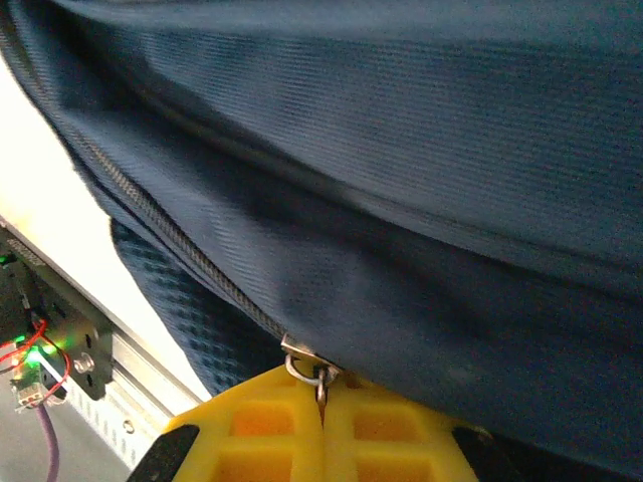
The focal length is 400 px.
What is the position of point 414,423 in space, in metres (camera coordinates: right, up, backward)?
(0.016, -0.031, -0.067)

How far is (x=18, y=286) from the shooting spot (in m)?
0.272

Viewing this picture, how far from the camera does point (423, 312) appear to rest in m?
0.070

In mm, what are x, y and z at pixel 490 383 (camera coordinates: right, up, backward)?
(28, -23, -64)

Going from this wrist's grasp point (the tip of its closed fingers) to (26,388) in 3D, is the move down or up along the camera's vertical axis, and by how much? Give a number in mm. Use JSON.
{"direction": "down", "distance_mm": 75}

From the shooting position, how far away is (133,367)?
0.801ft

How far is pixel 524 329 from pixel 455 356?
0.043ft

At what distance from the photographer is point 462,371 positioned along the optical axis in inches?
2.55

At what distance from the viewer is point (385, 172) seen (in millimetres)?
67

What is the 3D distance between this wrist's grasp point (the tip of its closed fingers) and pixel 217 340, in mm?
34

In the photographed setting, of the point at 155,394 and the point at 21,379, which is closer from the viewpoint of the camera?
the point at 155,394

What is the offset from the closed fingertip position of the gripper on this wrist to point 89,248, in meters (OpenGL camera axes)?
(-0.138, 0.029, -0.140)

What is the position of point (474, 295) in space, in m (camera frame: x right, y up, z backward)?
(0.028, -0.010, -0.071)

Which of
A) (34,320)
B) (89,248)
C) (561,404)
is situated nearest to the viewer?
(561,404)

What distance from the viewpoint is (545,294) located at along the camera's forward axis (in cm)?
6.6

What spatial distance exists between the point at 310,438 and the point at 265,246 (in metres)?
0.035

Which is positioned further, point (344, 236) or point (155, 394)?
point (155, 394)

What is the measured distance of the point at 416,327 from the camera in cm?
6.8

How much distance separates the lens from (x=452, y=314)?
0.070m

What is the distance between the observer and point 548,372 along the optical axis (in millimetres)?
62

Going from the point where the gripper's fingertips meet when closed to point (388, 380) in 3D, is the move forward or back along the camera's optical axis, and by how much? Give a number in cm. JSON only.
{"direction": "back", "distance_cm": 2.4}

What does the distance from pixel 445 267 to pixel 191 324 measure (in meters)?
0.072

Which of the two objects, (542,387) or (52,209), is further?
(52,209)

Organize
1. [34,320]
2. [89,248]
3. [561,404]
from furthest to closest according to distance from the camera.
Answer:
[34,320]
[89,248]
[561,404]

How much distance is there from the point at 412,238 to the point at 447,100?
0.026 meters
